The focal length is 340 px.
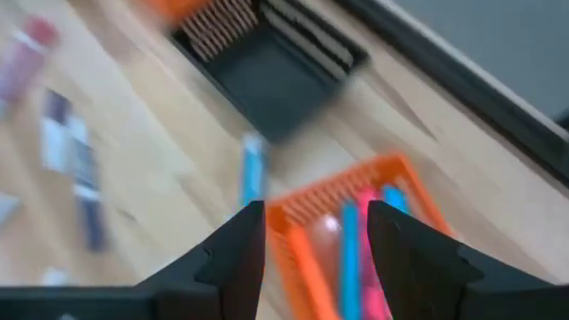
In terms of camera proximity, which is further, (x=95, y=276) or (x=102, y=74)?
(x=102, y=74)

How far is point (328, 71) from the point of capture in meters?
0.33

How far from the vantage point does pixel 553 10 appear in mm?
1153

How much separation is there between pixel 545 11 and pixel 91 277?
1.49m

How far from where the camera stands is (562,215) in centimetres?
27.5

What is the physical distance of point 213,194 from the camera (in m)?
0.31

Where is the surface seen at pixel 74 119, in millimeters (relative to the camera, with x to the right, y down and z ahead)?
(-213, -41, 346)

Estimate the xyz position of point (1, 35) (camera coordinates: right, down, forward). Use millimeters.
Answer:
(-334, -148, 398)

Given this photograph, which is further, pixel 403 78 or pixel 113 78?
pixel 113 78

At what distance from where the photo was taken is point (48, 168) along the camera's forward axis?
329 mm

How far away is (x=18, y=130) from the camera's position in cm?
34.8

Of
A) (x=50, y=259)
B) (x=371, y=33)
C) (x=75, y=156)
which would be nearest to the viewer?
(x=50, y=259)

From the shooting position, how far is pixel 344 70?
317 mm

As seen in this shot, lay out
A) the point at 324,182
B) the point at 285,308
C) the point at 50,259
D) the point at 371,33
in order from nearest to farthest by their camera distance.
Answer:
the point at 324,182 → the point at 285,308 → the point at 50,259 → the point at 371,33

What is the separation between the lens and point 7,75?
37.1 cm

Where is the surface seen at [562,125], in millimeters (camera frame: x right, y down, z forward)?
(256, -32, 314)

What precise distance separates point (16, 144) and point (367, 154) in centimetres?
34.6

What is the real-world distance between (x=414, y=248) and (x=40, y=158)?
1.221 ft

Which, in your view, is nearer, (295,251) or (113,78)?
(295,251)

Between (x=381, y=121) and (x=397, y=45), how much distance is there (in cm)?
8.6

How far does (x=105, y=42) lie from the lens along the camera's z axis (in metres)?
0.38

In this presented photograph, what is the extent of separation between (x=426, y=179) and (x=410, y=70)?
0.11 metres

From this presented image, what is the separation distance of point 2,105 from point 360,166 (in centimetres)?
36.5
